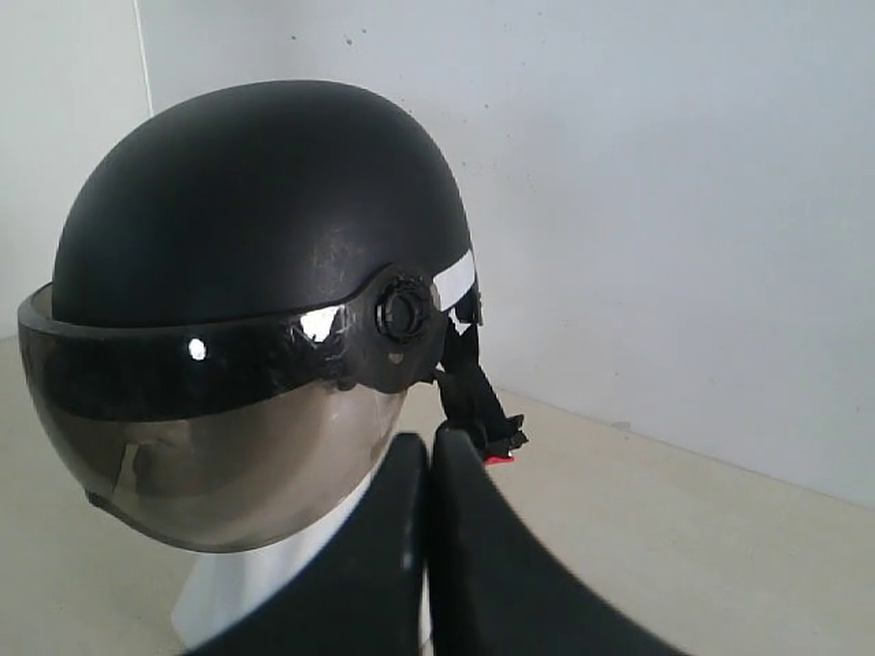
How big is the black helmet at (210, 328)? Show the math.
Physical size ≈ 23.7 cm
Edges: (31, 395), (468, 233)
Size in pixels = √((468 − 31)² + (395 − 233)²) = 466 px
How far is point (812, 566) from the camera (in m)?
0.61
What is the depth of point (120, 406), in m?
0.30
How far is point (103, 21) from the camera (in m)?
0.94
